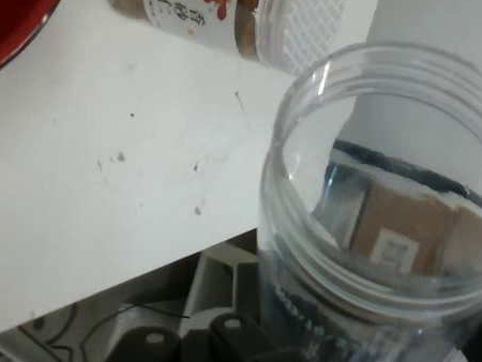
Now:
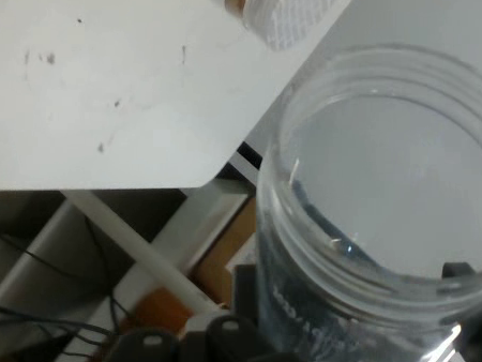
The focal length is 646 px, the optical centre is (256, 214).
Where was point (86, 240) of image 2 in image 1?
[232, 285]
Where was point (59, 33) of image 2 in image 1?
[118, 133]
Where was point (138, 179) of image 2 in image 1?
[244, 223]
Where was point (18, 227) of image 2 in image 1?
[172, 292]
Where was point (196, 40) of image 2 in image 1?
[245, 81]
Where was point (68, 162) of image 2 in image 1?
[172, 235]
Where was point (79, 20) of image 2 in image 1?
[132, 115]
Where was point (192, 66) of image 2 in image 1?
[252, 106]
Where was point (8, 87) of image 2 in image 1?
[93, 195]
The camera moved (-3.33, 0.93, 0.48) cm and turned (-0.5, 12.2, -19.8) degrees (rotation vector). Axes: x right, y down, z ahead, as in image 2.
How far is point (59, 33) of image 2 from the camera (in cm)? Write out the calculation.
In image 1: (118, 133)
Lens distortion: small
Without the rotation = (118, 133) rotated by (0.5, -12.2, 19.8) degrees = (8, 52)
Disparity in x = 8 - 59 = -51 px
Pixels from centre = 8 - 256 = -248 px
Depth = (focal length × move right - pixels from centre × move ahead) / disparity = (646 × (-3.33) - (-248) × 0.48) / (-51) = (-2151.18 - (-119.04)) / (-51) = -2032.14 / (-51) = 39.8 cm
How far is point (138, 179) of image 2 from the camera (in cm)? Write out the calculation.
In image 1: (244, 223)
Lens distortion: small
Without the rotation = (244, 223) rotated by (0.5, -12.2, 19.8) degrees = (105, 189)
Disparity in x = 105 - 138 = -33 px
Pixels from centre = 105 - 256 = -151 px
Depth = (focal length × move right - pixels from centre × move ahead) / disparity = (646 × (-3.33) - (-151) × 0.48) / (-33) = (-2151.18 - (-72.48)) / (-33) = -2078.7 / (-33) = 63.0 cm
